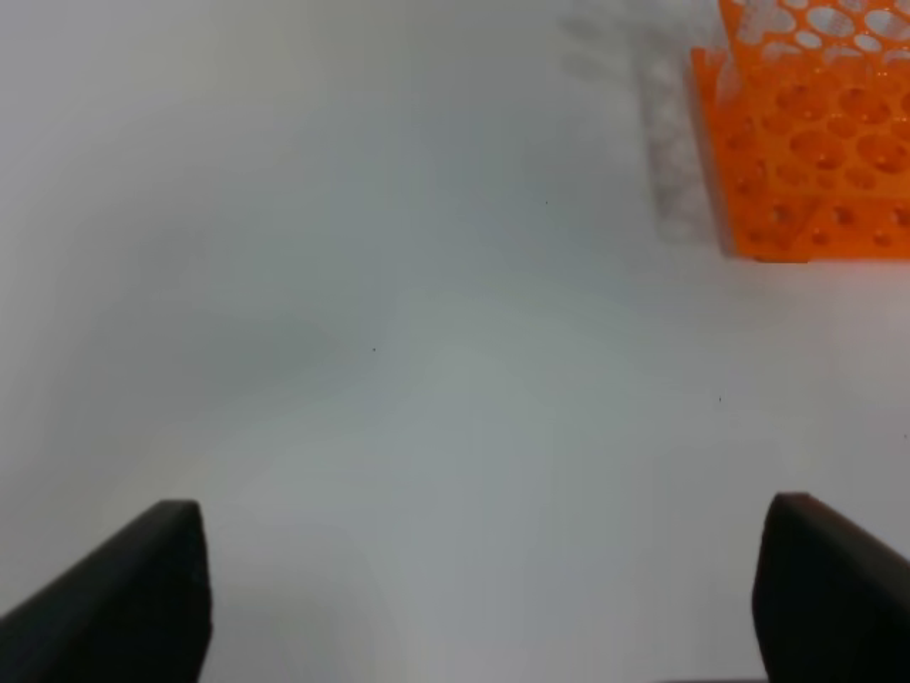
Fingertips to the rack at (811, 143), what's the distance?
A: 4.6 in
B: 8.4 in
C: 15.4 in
C
